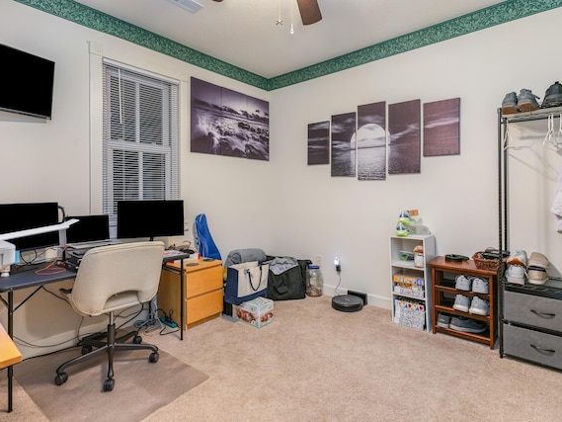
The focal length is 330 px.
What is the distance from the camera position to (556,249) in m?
2.58

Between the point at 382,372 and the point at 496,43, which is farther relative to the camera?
the point at 496,43

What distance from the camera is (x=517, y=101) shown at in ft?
8.02

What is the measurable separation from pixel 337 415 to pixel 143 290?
1.49 metres

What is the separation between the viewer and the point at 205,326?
302cm

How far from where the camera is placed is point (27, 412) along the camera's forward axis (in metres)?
1.85

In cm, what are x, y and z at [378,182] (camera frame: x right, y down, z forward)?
(105, -31, 351)

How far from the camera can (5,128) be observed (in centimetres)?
233

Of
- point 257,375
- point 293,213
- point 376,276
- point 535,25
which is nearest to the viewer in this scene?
point 257,375

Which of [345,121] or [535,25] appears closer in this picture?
[535,25]

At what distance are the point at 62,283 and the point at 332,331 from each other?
2291 mm

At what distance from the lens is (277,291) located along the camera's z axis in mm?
3715

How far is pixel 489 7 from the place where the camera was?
2.78 meters

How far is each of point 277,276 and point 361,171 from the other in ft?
4.97

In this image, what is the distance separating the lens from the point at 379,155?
3.49m

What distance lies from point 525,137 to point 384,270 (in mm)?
1724

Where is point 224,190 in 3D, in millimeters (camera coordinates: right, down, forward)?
(-675, -248, 3889)

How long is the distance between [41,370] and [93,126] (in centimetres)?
191

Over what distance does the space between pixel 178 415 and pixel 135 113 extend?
102 inches

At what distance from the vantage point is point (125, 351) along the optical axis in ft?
8.43

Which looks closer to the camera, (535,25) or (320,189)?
(535,25)

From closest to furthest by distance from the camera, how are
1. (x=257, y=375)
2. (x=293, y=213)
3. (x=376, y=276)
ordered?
(x=257, y=375) < (x=376, y=276) < (x=293, y=213)

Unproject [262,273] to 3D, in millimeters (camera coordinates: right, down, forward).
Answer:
(-195, 641, 3352)
